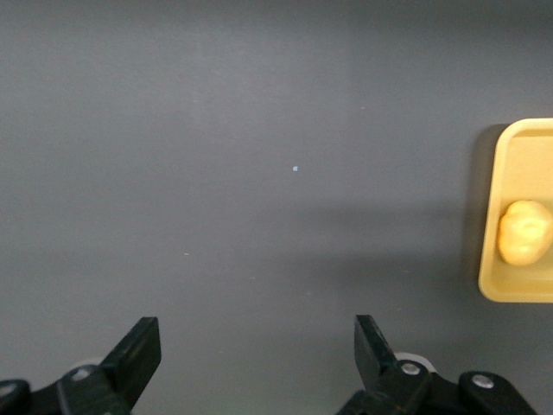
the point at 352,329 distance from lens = 55.0 cm
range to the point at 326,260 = 52.5 cm
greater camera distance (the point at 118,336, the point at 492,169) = The point at 118,336
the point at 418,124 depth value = 47.0 cm
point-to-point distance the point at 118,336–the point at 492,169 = 65.8 cm
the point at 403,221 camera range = 50.4 cm
